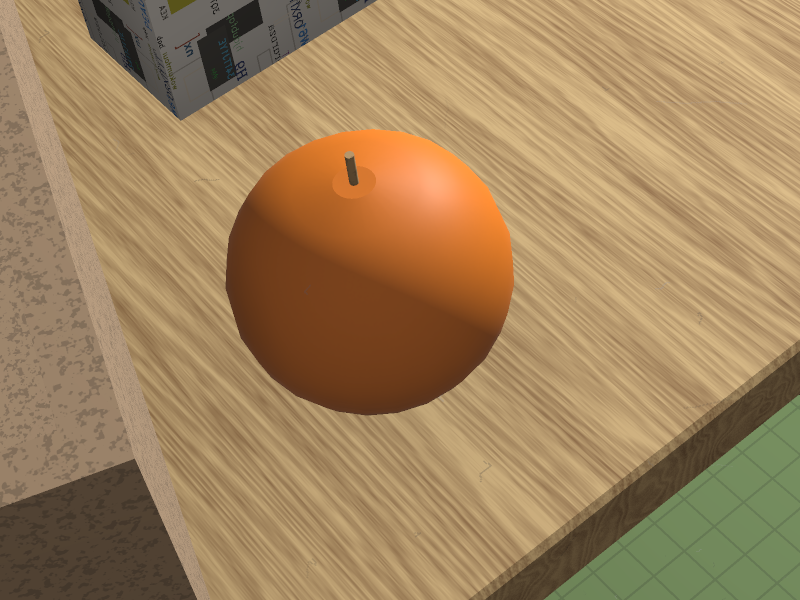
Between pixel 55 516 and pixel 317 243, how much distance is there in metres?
0.116

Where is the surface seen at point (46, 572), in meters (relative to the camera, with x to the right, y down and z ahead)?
(-0.070, 0.054, 0.296)

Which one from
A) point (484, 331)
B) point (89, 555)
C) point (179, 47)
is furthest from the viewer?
point (179, 47)

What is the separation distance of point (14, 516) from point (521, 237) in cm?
22.0

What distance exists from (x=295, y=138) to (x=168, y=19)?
0.057 metres

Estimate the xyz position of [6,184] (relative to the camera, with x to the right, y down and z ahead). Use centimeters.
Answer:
(-8.6, -2.5, 32.7)

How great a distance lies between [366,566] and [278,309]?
0.073m

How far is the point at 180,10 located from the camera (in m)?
0.476

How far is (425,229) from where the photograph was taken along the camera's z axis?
0.376 metres

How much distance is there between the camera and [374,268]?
0.372 metres

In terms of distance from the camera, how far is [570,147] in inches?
18.97

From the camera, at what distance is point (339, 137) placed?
0.399 meters

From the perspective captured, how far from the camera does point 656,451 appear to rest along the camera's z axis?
0.409 metres

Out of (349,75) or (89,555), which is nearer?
(89,555)

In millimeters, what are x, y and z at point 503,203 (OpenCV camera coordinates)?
(33, -30, 470)

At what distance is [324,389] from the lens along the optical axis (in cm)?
38.9

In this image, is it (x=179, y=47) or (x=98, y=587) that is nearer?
(x=98, y=587)

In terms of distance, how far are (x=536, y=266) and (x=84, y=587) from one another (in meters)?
0.194

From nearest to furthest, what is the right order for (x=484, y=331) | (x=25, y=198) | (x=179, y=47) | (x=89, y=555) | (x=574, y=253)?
(x=89, y=555) < (x=25, y=198) < (x=484, y=331) < (x=574, y=253) < (x=179, y=47)

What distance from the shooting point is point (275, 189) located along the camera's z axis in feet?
1.279

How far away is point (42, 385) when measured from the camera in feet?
1.441

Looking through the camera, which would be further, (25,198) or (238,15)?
(238,15)

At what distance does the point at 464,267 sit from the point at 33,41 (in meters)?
0.235
